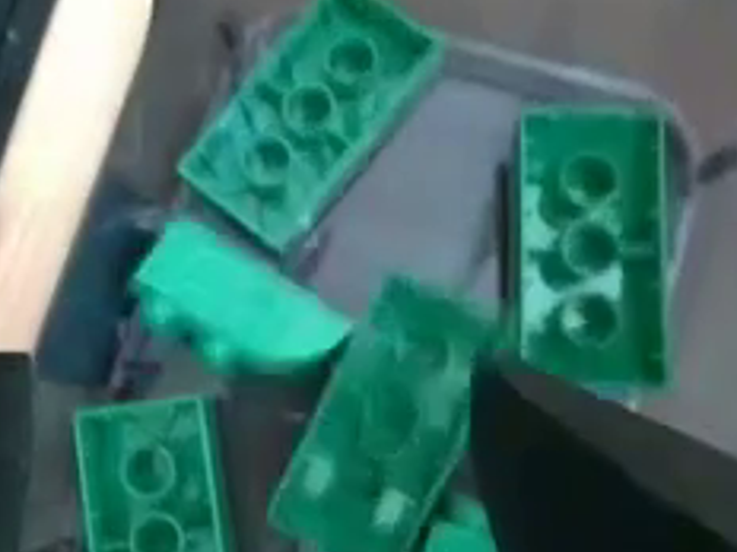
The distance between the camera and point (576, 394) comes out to 0.101m.
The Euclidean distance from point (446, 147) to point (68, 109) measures 0.103m.
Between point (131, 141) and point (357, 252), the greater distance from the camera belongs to point (357, 252).
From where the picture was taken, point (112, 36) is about 0.275m away.
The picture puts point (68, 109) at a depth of 0.273m.
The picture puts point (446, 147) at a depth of 0.270m.
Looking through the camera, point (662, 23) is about 0.238m away.
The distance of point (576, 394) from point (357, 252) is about 0.168m.
